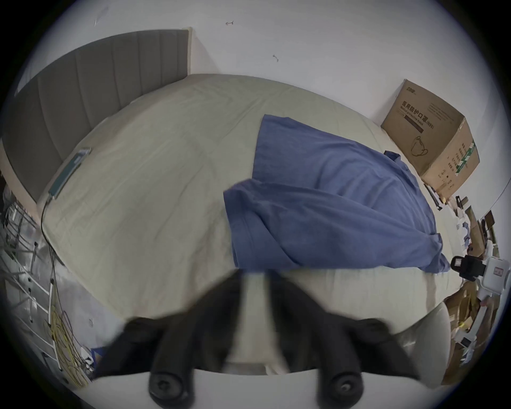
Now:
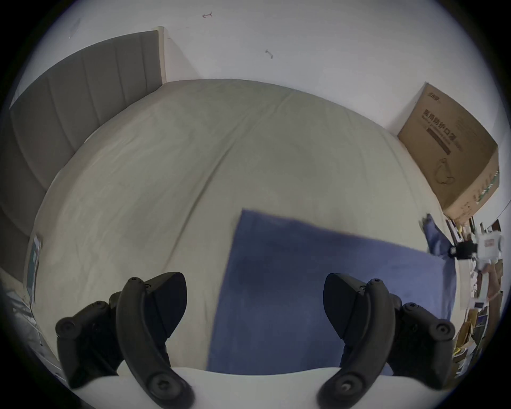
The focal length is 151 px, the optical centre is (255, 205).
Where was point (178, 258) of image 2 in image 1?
[236, 132]
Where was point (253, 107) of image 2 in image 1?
[265, 92]
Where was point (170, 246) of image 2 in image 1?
[231, 129]
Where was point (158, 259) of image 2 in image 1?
[224, 132]
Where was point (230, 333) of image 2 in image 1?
[265, 156]
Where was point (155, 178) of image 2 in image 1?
[215, 111]
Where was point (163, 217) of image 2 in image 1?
[224, 121]
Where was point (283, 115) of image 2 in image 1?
[285, 98]
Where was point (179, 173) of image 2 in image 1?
[229, 110]
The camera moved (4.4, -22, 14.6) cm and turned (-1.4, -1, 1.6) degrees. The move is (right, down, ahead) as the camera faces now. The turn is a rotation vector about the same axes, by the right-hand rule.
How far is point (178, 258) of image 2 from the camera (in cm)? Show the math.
In image 1: (236, 132)
Lens distortion: too large to triangulate
Depth ≈ 14.6 cm
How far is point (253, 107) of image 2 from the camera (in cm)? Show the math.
In image 1: (265, 92)
Lens distortion: too large to triangulate
Depth ≈ 37.3 cm
